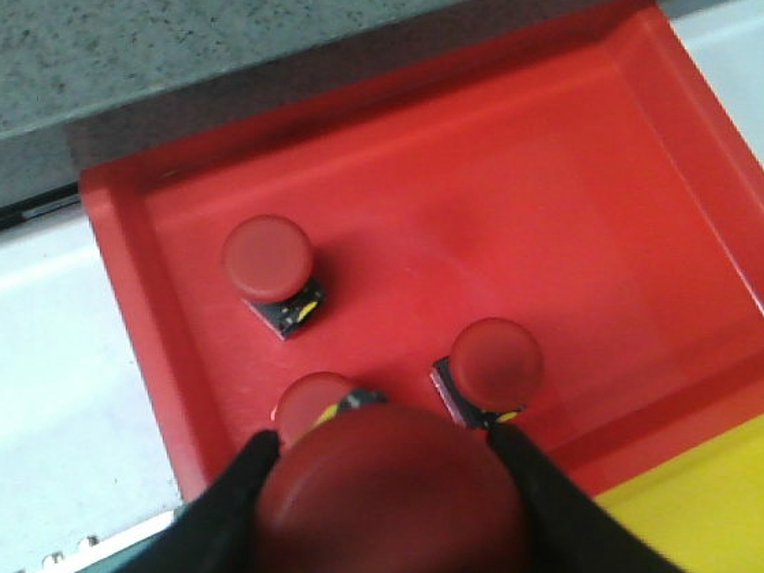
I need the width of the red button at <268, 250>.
36 millimeters
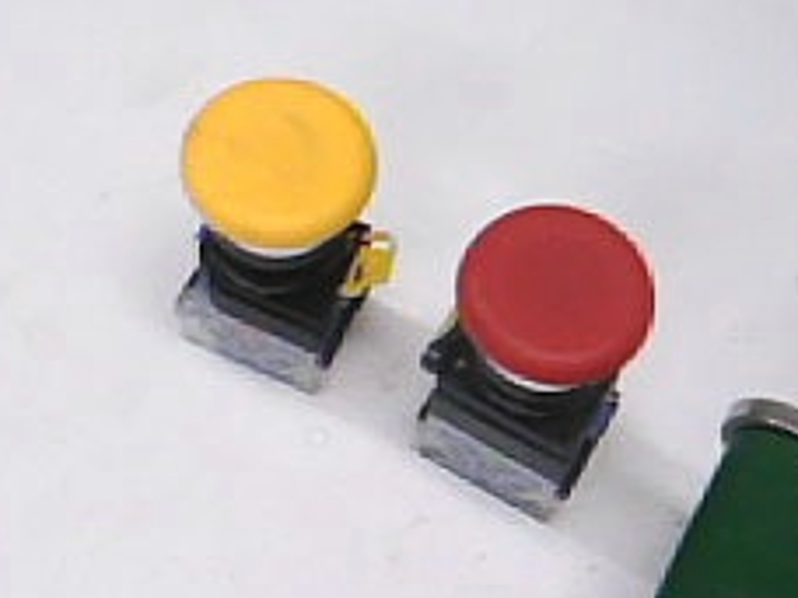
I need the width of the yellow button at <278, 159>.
37 millimeters
